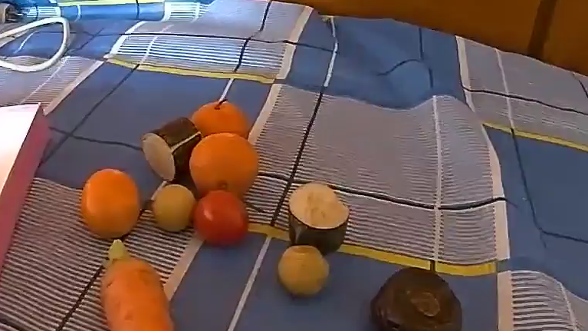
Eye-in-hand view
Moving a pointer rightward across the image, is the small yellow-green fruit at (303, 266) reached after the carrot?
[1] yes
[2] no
1
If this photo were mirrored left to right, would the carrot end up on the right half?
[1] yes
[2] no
1
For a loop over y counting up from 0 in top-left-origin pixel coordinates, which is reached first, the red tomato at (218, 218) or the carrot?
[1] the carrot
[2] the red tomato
2
